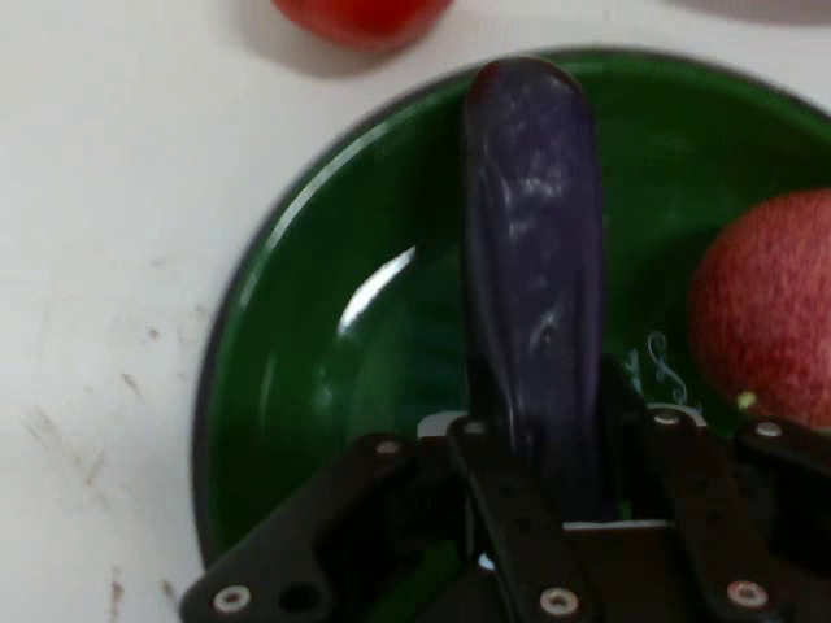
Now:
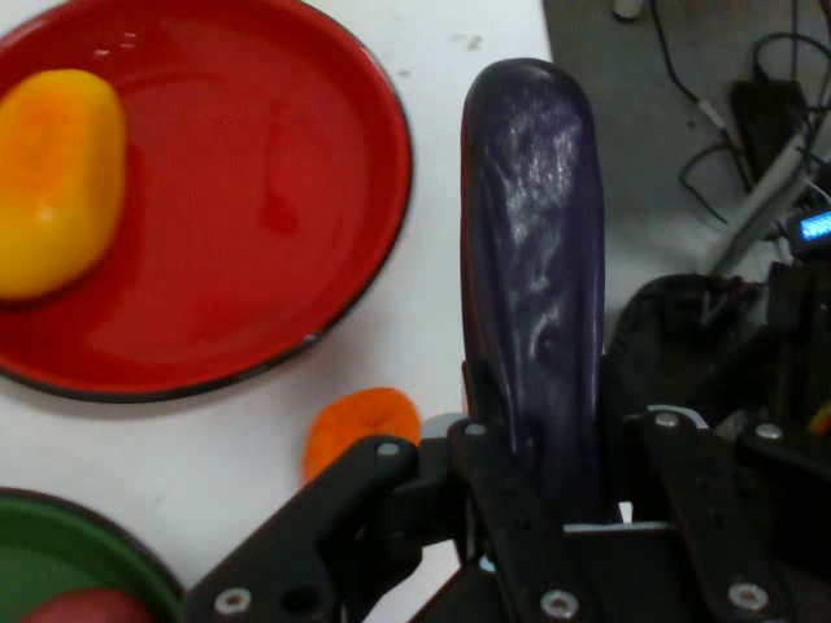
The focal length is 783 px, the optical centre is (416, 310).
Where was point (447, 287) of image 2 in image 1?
out of view
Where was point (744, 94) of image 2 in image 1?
out of view
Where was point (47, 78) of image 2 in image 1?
out of view
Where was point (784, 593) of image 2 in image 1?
on the gripper
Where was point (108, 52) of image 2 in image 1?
out of view
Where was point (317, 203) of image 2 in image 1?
out of view
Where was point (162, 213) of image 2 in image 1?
out of view
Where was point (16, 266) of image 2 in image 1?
out of view
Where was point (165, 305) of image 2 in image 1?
out of view
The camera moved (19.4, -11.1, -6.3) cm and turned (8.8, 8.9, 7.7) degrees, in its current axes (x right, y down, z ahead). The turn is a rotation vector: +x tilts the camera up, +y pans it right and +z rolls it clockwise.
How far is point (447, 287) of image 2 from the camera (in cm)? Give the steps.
Match in image 1: out of view, so can't triangulate
Depth by eye ≈ 39.3 cm
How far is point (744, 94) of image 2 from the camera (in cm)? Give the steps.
Match in image 1: out of view, so can't triangulate
Depth by eye ≈ 118.2 cm
